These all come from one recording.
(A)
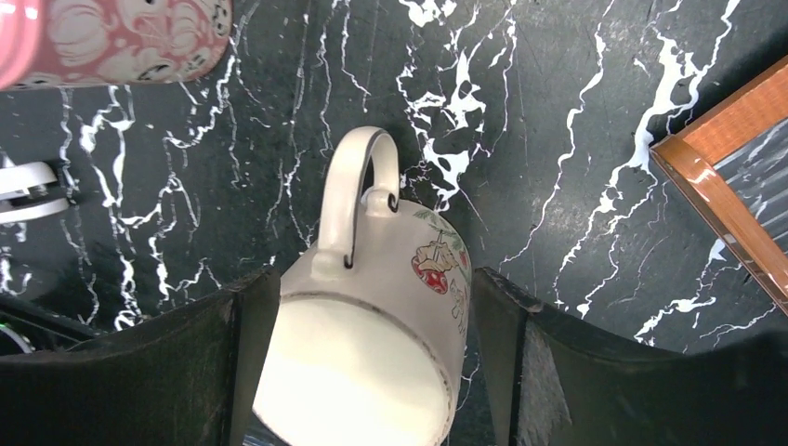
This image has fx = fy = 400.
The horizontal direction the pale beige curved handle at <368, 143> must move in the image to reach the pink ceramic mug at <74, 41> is left.
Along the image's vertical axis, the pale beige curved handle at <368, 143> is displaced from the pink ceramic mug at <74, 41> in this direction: down.
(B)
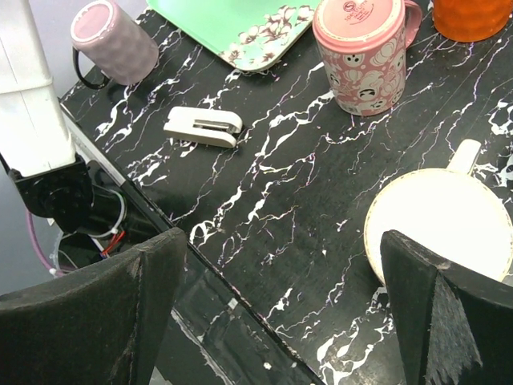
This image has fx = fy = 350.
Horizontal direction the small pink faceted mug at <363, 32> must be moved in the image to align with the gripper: left.
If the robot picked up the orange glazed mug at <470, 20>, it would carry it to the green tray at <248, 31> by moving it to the left in the frame.
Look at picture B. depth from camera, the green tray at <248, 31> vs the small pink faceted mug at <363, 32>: farther
